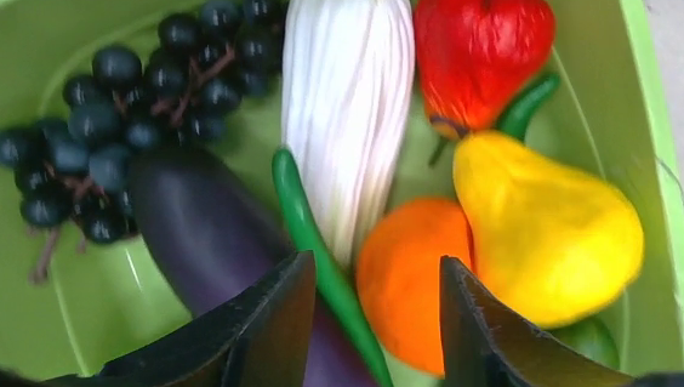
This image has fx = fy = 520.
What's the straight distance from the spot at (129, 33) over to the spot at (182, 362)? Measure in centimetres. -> 18.6
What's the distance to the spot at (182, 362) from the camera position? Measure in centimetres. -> 7.8
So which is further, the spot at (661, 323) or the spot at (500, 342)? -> spot at (661, 323)
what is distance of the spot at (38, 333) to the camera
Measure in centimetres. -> 24.0
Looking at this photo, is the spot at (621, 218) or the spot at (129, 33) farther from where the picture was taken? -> spot at (129, 33)
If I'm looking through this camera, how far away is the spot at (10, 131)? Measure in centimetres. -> 22.0
